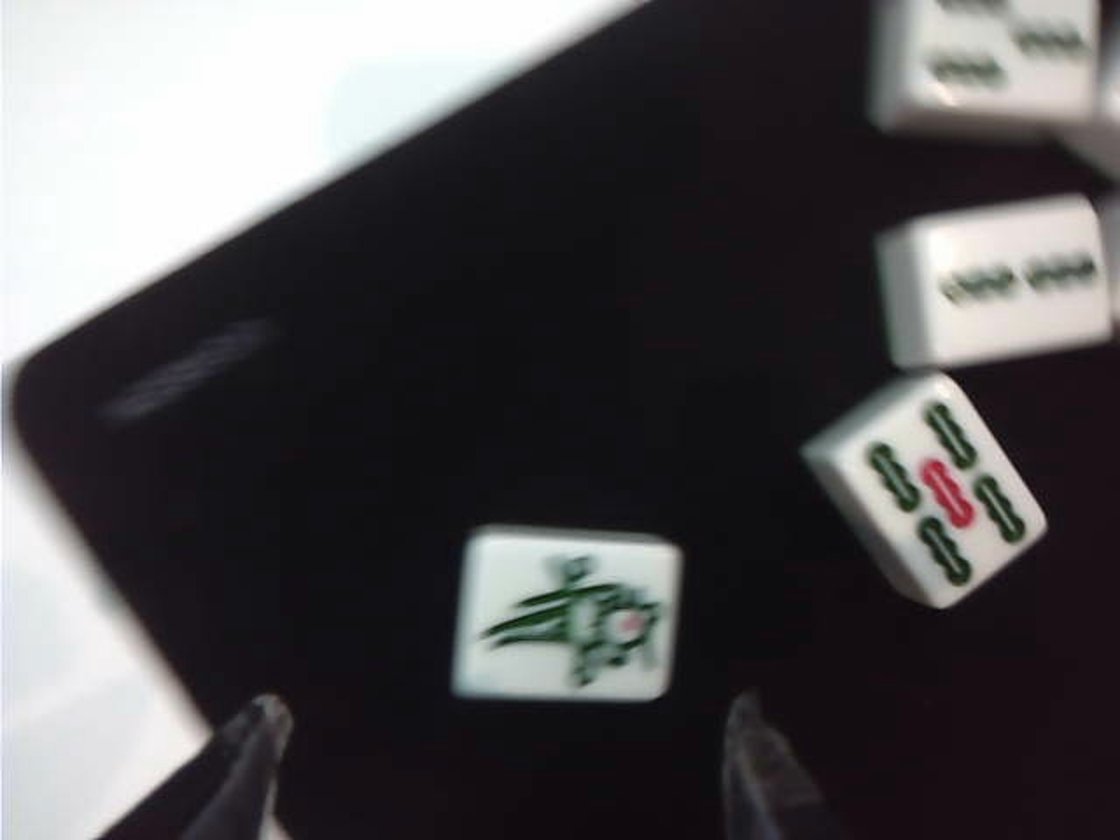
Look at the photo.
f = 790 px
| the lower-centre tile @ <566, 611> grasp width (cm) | 4.6 |
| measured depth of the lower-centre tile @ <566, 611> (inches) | 6.6 |
